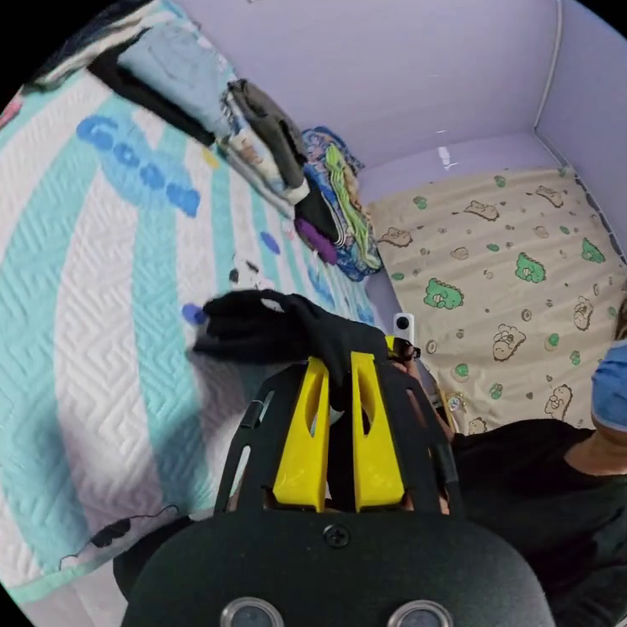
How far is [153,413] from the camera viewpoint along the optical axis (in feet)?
0.722

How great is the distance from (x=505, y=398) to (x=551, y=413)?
0.537 meters

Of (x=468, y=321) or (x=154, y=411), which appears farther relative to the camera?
(x=468, y=321)

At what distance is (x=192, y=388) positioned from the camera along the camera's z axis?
28.7 centimetres

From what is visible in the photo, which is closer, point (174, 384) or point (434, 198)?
point (174, 384)

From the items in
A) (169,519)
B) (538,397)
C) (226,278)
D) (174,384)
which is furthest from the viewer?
(538,397)

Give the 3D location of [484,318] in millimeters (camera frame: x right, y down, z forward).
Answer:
(1446, -12, 1686)

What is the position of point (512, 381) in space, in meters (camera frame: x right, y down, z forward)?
(1.718, 0.524, 1.508)

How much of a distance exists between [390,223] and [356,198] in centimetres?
45.6

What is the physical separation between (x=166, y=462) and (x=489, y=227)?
2567 millimetres

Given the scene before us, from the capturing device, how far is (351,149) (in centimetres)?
218.1

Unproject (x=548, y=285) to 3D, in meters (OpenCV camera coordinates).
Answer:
(2.092, -0.370, 1.469)

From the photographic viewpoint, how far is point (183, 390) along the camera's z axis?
0.890ft

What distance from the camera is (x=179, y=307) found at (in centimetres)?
32.6

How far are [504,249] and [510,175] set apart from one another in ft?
3.106

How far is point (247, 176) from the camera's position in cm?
71.7

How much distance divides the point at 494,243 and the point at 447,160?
1139 mm

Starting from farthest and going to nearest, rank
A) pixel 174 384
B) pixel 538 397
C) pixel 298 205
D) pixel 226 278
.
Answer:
pixel 538 397 > pixel 298 205 > pixel 226 278 > pixel 174 384

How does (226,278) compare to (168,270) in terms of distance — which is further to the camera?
(226,278)

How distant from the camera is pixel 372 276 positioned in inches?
90.18

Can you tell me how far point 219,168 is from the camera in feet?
1.934

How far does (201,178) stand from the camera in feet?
1.635

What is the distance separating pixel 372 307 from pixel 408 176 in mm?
1485
